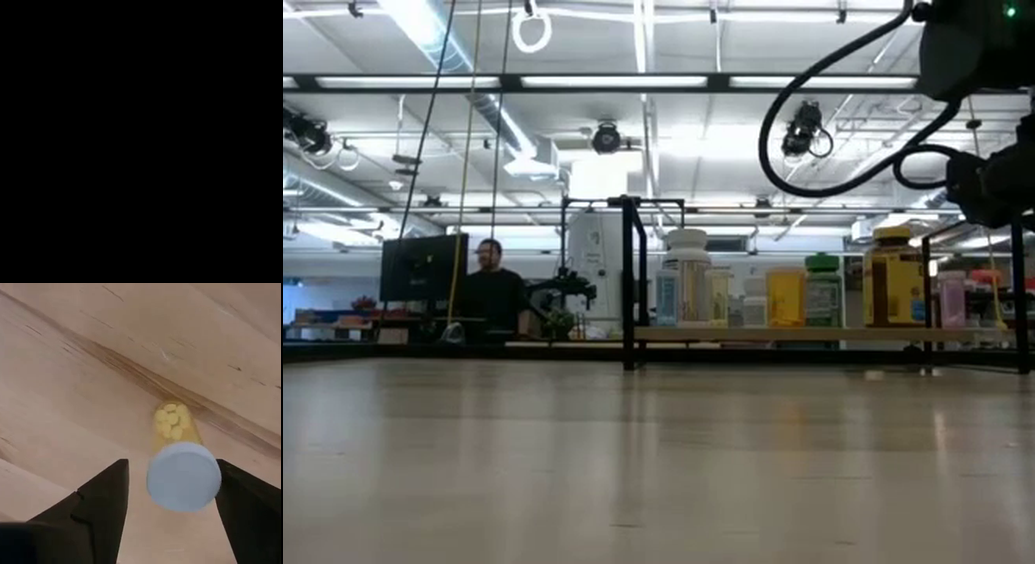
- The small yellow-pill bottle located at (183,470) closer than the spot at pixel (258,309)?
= Yep.
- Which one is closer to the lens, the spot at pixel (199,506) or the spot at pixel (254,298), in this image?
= spot at pixel (199,506)
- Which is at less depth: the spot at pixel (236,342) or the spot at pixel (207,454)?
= spot at pixel (207,454)
